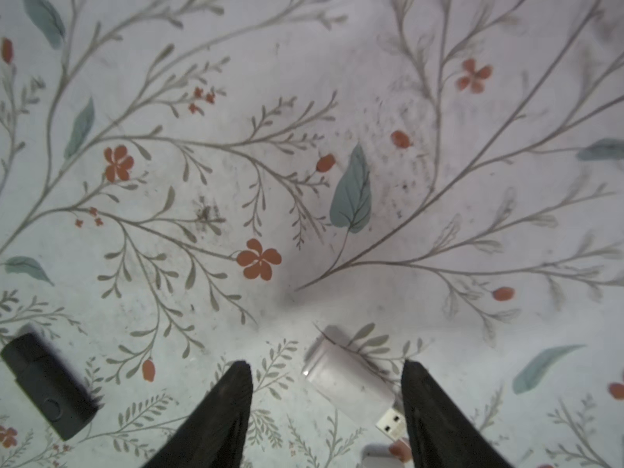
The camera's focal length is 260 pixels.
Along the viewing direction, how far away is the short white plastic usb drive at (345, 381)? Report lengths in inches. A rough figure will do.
5 inches.
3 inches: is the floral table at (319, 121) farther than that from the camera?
Yes.
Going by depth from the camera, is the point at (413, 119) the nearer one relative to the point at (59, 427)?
Yes.
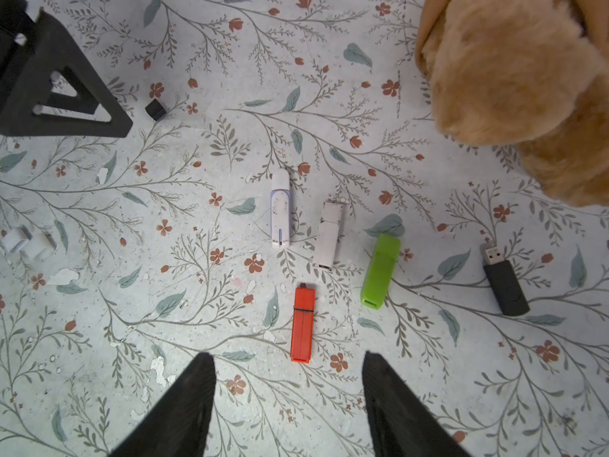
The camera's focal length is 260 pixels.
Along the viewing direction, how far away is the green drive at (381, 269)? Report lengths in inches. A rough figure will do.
9 inches.
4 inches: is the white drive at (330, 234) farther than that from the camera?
Yes.
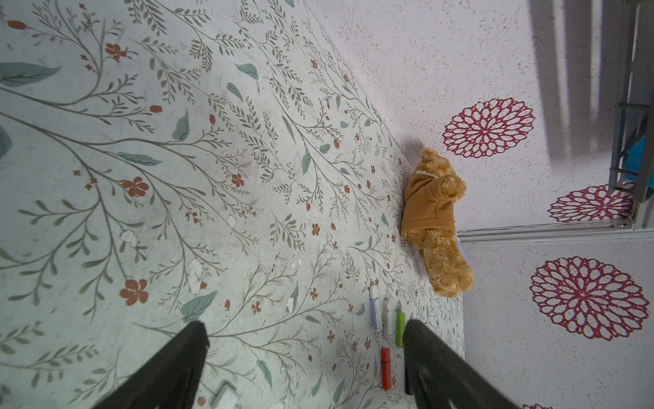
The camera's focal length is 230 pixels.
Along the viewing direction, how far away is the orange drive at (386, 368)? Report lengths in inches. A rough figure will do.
15 inches.
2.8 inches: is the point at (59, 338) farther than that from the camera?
Yes.
